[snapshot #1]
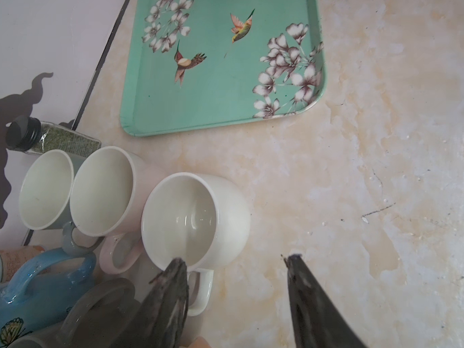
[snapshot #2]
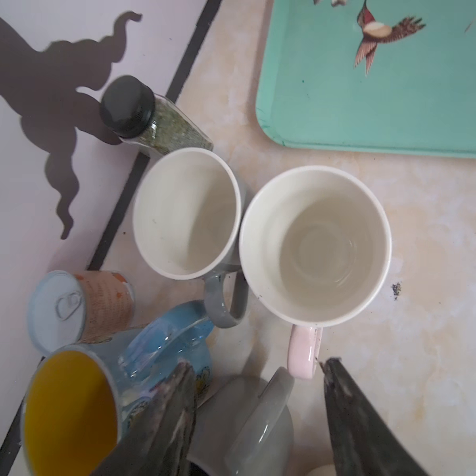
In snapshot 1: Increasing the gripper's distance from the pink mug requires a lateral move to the right.
